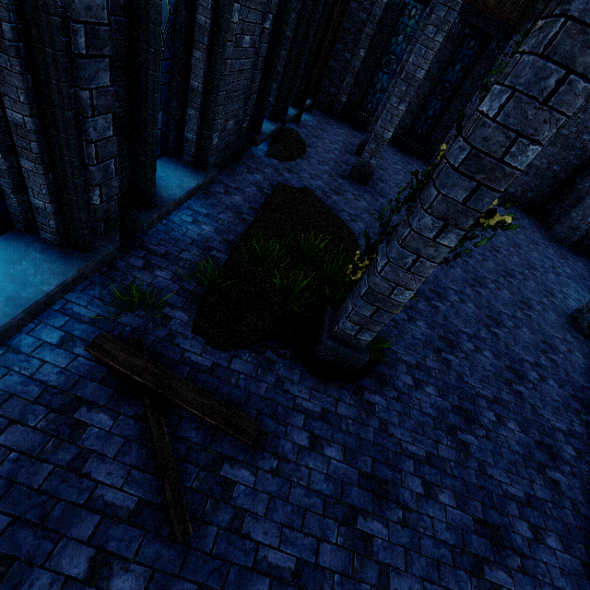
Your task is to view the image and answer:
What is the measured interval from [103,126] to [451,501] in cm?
577

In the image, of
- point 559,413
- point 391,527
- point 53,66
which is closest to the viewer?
point 53,66

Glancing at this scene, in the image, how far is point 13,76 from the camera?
2.17m

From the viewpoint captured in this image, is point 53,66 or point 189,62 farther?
point 189,62

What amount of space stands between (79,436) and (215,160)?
581cm

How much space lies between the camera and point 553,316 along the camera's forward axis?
8.23m

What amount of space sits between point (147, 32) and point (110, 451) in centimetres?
409

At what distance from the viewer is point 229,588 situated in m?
2.38

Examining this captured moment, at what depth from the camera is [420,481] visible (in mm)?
3572

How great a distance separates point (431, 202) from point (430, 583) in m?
3.67

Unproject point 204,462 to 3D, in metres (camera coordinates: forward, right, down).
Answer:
(2.92, -0.90, 1.66)

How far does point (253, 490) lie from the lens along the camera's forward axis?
2.90 metres

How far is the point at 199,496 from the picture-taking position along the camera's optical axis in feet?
8.93

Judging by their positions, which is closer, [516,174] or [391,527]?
[516,174]

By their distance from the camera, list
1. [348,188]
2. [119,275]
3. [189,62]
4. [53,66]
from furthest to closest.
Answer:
[348,188]
[189,62]
[119,275]
[53,66]

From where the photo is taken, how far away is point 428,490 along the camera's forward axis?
139 inches

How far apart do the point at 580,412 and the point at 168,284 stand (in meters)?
7.79

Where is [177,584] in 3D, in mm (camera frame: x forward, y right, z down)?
(2299, -916, 2259)

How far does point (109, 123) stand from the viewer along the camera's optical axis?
10.3ft

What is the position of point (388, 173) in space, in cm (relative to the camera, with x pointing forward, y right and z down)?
(1221, 387, -502)

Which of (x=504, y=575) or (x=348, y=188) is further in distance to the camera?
(x=348, y=188)

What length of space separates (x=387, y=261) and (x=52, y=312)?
3.84m

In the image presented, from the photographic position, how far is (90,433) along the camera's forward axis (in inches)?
109
